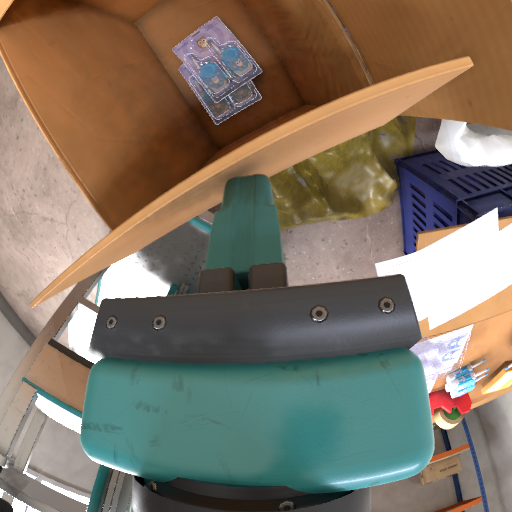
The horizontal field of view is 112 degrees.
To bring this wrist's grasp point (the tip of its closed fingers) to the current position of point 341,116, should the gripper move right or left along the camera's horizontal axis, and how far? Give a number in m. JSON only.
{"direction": "right", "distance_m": 0.033}

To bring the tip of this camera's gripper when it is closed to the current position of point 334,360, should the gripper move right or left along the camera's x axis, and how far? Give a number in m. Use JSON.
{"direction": "right", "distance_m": 0.020}

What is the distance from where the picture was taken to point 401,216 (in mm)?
808

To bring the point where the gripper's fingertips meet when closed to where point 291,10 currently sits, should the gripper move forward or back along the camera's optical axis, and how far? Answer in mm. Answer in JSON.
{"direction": "forward", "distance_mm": 82}

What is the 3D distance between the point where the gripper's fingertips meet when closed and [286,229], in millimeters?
749

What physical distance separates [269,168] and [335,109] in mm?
85

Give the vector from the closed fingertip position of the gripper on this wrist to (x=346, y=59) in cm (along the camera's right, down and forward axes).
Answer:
(8.1, -14.9, 4.8)

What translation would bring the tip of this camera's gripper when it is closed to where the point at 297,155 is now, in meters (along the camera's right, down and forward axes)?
(0.027, -0.038, 0.026)

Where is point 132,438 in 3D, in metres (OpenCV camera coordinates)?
(-0.030, 0.045, 0.048)

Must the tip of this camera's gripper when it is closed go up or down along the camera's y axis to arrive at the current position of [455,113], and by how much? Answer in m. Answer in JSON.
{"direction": "up", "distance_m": 0.058}

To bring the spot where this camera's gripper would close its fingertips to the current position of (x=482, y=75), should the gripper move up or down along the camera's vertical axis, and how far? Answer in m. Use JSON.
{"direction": "up", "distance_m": 0.061}

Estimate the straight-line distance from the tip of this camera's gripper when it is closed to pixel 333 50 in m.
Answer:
0.198

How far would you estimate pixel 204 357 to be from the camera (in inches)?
2.38

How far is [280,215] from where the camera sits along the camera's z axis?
0.822 metres

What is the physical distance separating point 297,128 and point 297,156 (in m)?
0.087

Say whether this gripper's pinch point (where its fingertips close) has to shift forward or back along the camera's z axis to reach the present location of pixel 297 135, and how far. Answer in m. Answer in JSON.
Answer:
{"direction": "back", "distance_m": 0.042}

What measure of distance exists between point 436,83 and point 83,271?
21.7 cm

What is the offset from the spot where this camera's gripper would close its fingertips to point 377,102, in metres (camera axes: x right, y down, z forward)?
(0.047, -0.033, -0.049)

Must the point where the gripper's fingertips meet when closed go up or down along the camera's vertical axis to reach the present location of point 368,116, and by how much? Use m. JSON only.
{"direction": "up", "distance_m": 0.043}

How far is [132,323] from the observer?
6.9 centimetres
